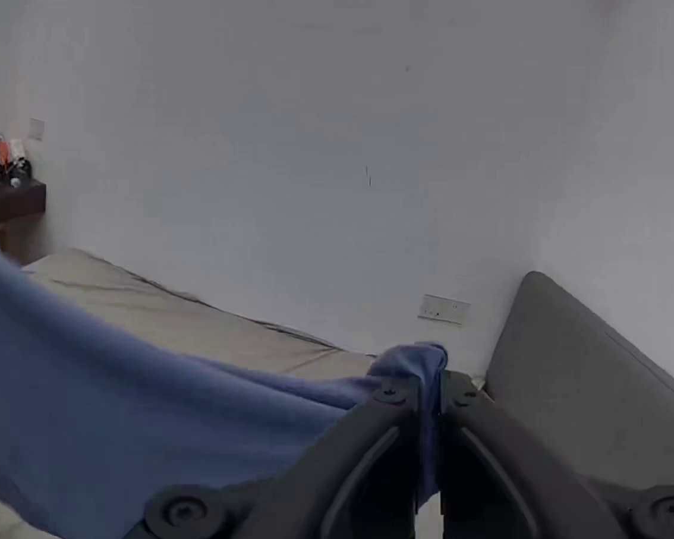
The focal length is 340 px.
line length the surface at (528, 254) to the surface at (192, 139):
52.8 inches
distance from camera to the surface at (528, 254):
43.5 inches
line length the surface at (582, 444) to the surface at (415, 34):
51.3 inches
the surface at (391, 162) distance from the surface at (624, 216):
29.6 inches
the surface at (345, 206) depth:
45.8 inches
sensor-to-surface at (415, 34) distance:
37.0 inches
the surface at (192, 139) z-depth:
46.3 inches
